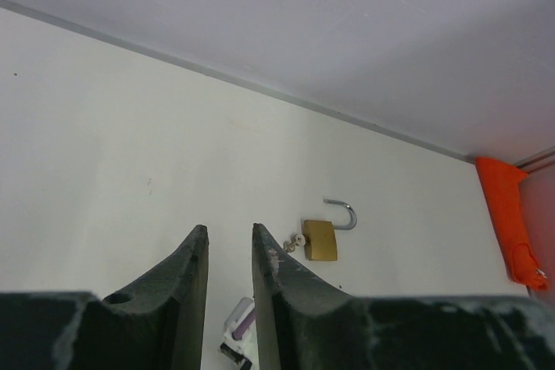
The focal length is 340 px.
jaw tip to the brass padlock at column 320, row 230 distance (mm)	435
